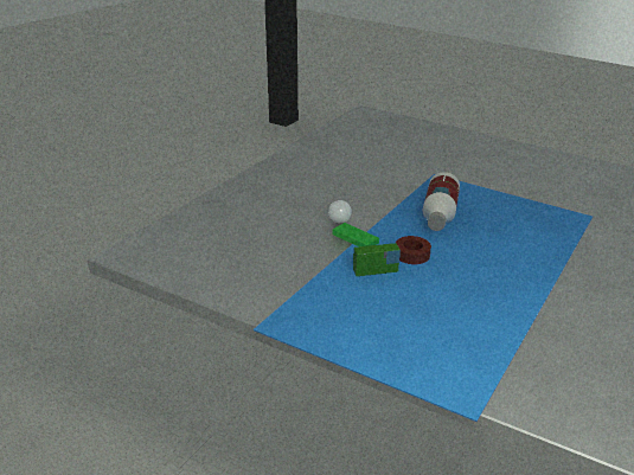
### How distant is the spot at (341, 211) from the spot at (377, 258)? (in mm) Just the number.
162

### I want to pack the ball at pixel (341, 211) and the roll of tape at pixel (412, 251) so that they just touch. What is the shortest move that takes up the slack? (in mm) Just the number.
112

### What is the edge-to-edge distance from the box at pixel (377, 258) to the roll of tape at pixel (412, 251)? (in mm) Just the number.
15

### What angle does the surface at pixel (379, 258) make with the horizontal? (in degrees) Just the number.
89

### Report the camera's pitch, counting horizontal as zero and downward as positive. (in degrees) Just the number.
30

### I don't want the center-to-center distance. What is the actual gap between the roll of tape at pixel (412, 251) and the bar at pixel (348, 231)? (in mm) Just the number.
34

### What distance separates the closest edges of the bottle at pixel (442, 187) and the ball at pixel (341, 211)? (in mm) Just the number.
124

